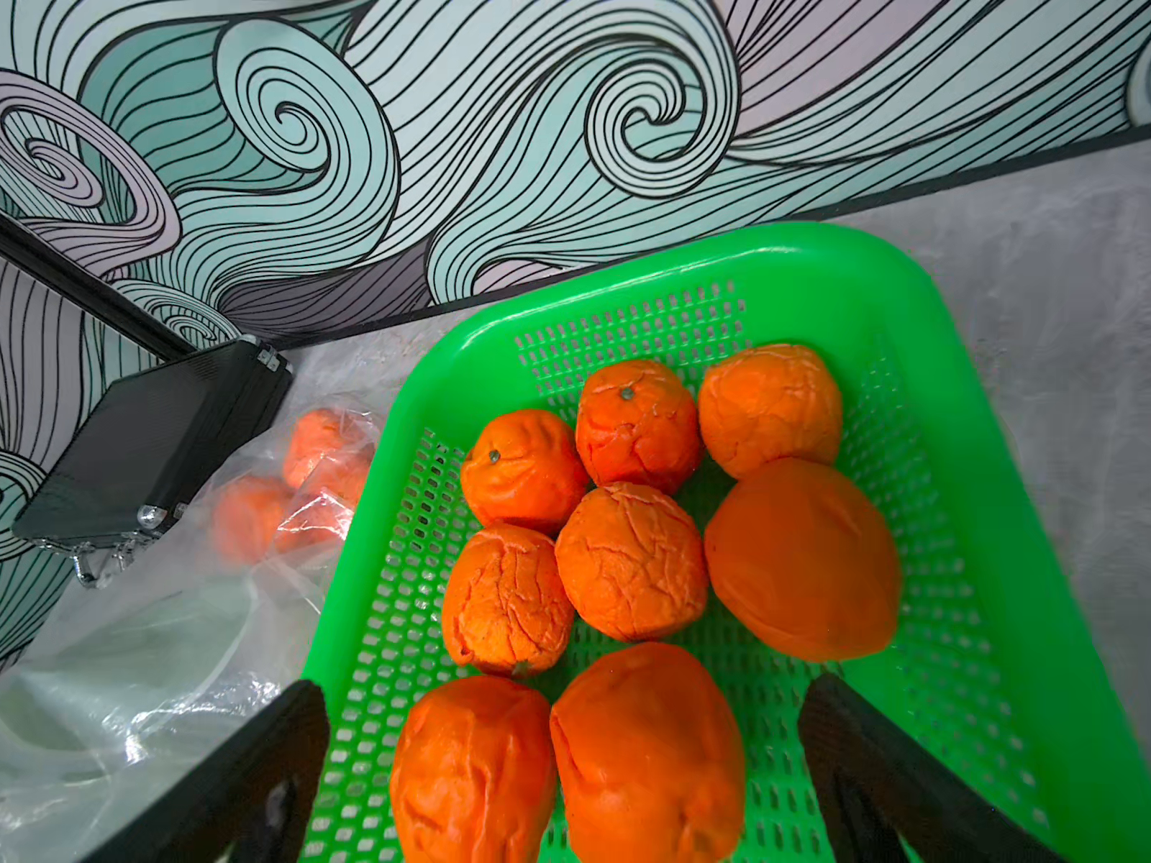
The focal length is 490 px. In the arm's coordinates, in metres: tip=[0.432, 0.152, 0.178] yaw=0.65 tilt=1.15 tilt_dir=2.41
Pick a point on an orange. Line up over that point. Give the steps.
Orange: at (642, 723)
Where the gripper would land: (667, 758)
Error right in the image ≈ -0.006 m
Error up in the image ≈ 0.009 m
Image right, in the arm's axes = (cos(yaw), sin(yaw)) = (cos(0.65), sin(0.65)) = (0.796, 0.605)
Image up, in the arm's axes = (-sin(yaw), cos(yaw)) = (-0.605, 0.796)
Move = error right × image right + error up × image up = -0.006 × (0.796, 0.605) + 0.009 × (-0.605, 0.796) = (-0.010, 0.004) m
Target = tip + move = (0.432, 0.152) + (-0.010, 0.004) = (0.422, 0.156) m
Distance to move = √((-0.010)² + 0.004²) = 0.011 m
Lined up already (within 0.02 m)? 0.011 < 0.02, so yes
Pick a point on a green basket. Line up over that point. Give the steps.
Green basket: at (988, 678)
Where the gripper would land: (667, 758)
Error right in the image ≈ 0.099 m
Error up in the image ≈ 0.014 m
Image right, in the arm's axes = (cos(yaw), sin(yaw)) = (cos(0.65), sin(0.65)) = (0.796, 0.605)
Image up, in the arm's axes = (-sin(yaw), cos(yaw)) = (-0.605, 0.796)
Move = error right × image right + error up × image up = 0.099 × (0.796, 0.605) + 0.014 × (-0.605, 0.796) = (0.070, 0.071) m
Target = tip + move = (0.432, 0.152) + (0.070, 0.071) = (0.502, 0.223) m
Distance to move = √(0.070² + 0.071²) = 0.100 m
Lined up already (within 0.02 m)? 0.100 ≥ 0.02, so no
